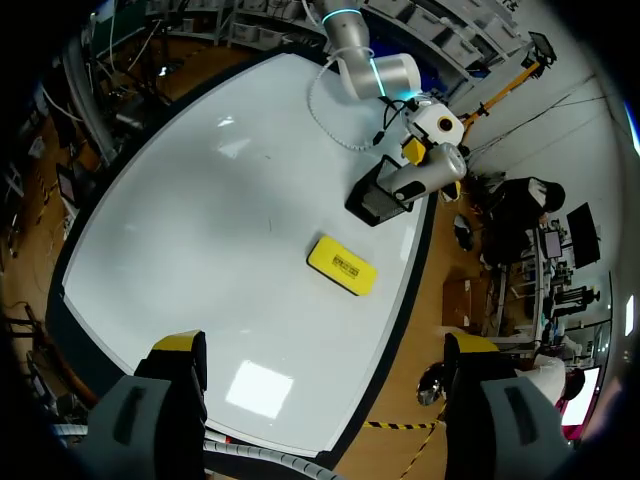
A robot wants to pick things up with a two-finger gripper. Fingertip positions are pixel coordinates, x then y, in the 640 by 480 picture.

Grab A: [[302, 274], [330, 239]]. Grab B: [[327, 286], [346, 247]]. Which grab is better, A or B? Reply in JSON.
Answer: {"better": "B", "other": "off_balance"}

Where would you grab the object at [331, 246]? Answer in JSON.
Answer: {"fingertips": [[334, 295], [367, 258]]}

